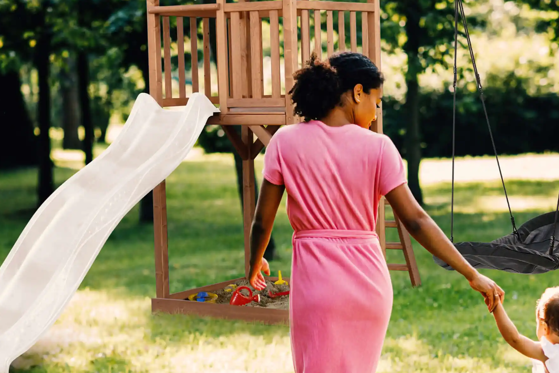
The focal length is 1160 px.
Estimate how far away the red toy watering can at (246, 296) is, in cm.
930.5
